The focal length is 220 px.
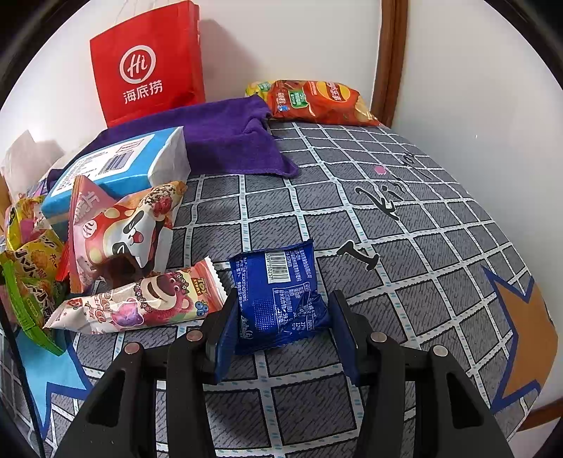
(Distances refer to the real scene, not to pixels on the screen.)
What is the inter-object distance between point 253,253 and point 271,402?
0.269 ft

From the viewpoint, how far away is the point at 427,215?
0.176 m

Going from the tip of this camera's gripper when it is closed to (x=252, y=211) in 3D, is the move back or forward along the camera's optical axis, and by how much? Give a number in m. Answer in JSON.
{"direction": "forward", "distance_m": 0.043}

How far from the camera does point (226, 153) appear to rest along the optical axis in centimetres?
20.2

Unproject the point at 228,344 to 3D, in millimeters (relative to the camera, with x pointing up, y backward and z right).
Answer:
(-43, -79, -23)

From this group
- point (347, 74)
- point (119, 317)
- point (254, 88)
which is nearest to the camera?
point (119, 317)

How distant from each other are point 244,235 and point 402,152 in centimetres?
27.8

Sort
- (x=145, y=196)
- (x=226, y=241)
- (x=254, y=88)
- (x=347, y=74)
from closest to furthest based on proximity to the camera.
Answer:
(x=145, y=196) → (x=226, y=241) → (x=254, y=88) → (x=347, y=74)

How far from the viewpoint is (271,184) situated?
200mm

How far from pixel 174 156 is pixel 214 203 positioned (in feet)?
0.187

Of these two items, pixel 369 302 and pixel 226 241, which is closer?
pixel 369 302

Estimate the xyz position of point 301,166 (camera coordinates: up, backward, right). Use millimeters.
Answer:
(78, -221, 16)

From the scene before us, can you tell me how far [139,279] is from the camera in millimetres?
101

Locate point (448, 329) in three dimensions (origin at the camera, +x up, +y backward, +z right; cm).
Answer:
(-5.8, -10.2, 10.5)

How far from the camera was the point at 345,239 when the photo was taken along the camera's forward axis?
0.505 feet

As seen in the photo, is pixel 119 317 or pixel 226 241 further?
pixel 226 241

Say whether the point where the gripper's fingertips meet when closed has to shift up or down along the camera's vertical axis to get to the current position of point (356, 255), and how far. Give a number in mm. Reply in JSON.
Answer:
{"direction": "up", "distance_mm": 26}

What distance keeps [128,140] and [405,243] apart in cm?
27.0

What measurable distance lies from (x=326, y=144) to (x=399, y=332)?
9.46 inches

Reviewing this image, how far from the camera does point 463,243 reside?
0.501 ft

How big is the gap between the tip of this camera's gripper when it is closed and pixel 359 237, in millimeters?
71

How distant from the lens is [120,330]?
90mm

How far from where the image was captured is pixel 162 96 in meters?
0.304

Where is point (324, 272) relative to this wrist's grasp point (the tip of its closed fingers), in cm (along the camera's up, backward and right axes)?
(1.6, -0.6, 2.3)

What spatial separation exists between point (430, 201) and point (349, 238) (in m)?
0.121

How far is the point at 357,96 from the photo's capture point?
0.319 meters
